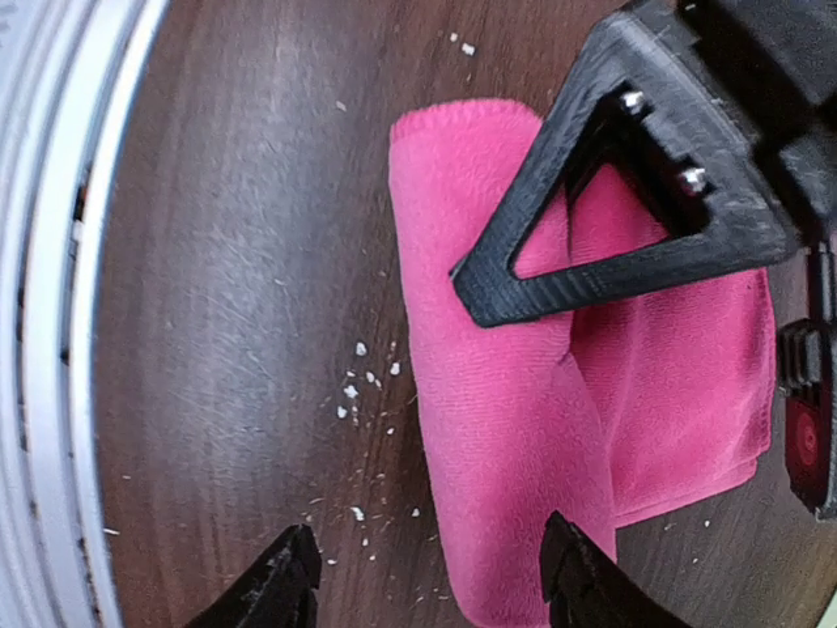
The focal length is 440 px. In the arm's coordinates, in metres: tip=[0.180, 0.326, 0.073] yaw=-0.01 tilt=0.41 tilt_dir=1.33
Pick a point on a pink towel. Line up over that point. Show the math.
Pink towel: pixel (615, 415)
Going straight down, the gripper lands at: (414, 464)
Error right in the image ≈ 0.068 m
Error up in the image ≈ 0.018 m
Image right, in the arm's axes = (cos(yaw), sin(yaw)) = (cos(-0.01), sin(-0.01)) = (1.000, -0.010)
Image up, in the arm's axes = (-sin(yaw), cos(yaw)) = (0.010, 1.000)
Move = error right * image right + error up * image up = 0.068 * (1.000, -0.010) + 0.018 * (0.010, 1.000) = (0.068, 0.017) m
Target = tip + move = (0.180, 0.326) + (0.068, 0.017) = (0.248, 0.343) m
Distance to move = sqrt(0.068^2 + 0.017^2) = 0.070 m
Lined up already (within 0.02 m)? 0.070 >= 0.02, so no
